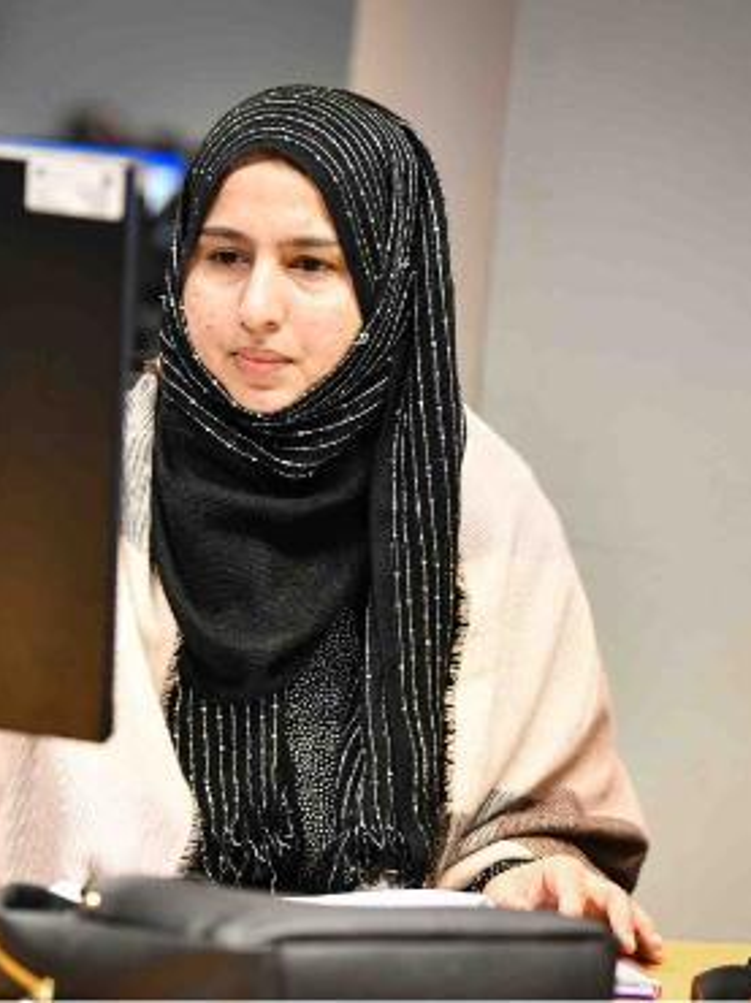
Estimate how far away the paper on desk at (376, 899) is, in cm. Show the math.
Opposite edges: (287, 898), (486, 898)
Physical span ~ 15.7 cm
Apparent span = 486 - 287 = 199 px
Focal length ~ 2250 px
Depth = focal length * physical span / apparent span = 2250 * 15.7 / 199 = 177.5 cm
